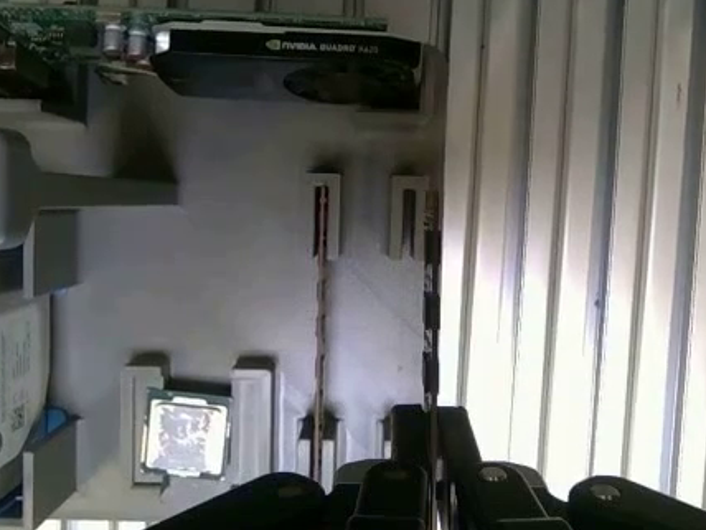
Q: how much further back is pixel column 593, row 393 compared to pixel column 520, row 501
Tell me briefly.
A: Pixel column 593, row 393 is farther from the camera than pixel column 520, row 501 by 7.5 inches.
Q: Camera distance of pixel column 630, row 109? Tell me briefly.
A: The camera is separated from pixel column 630, row 109 by 11.2 inches.
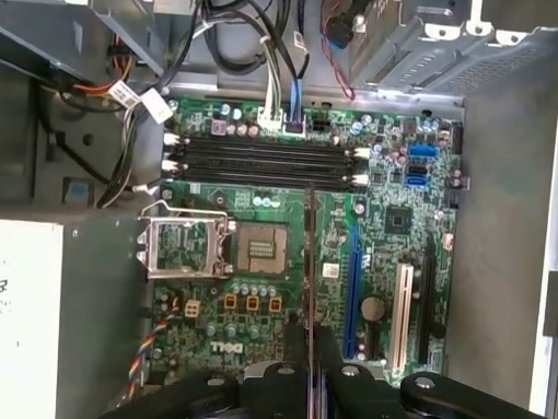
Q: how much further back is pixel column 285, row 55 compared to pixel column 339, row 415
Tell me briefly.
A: Pixel column 285, row 55 is farther from the camera than pixel column 339, row 415 by 8.0 inches.
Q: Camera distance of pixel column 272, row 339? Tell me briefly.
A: The camera is separated from pixel column 272, row 339 by 14.2 inches.
